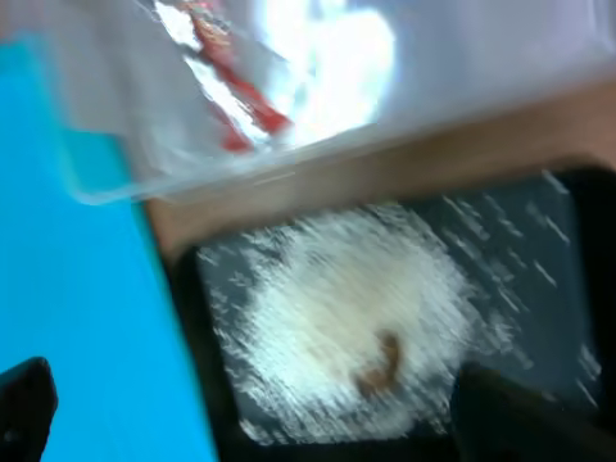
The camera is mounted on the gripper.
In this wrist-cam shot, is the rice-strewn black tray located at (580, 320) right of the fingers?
yes
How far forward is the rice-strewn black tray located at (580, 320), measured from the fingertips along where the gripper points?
14.9 centimetres
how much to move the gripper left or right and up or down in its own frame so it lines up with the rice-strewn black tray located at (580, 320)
right: 21.4 centimetres, then down: 9.4 centimetres
